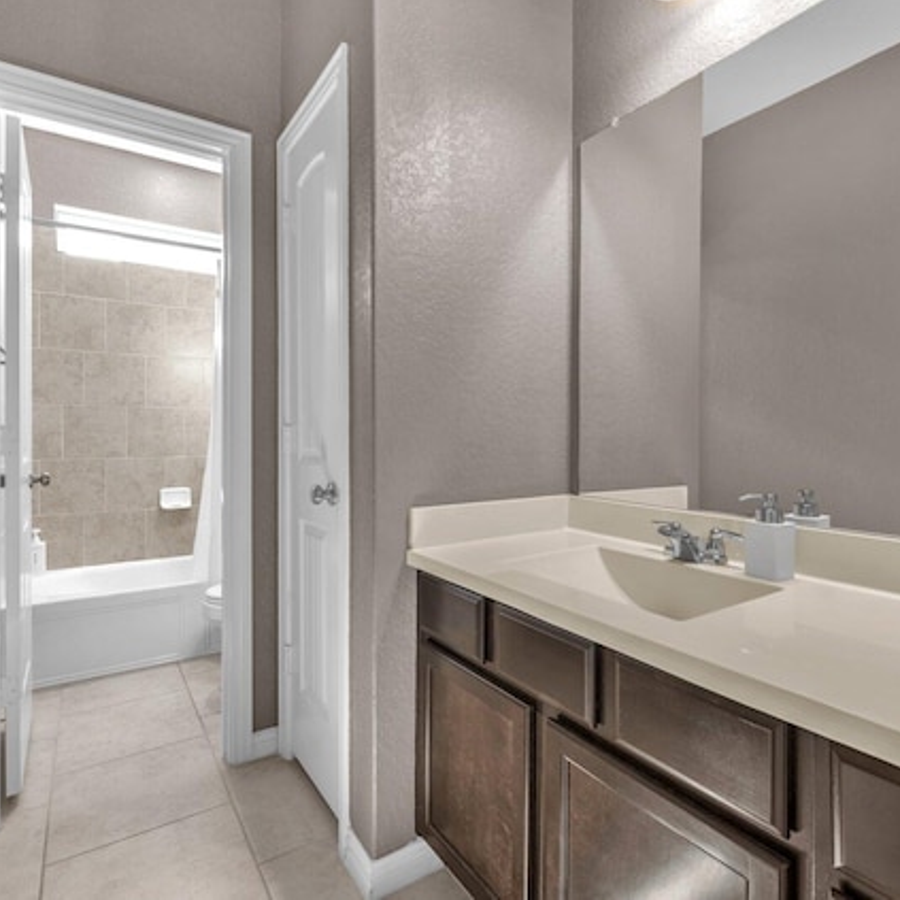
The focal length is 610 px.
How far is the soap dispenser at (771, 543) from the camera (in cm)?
119.6
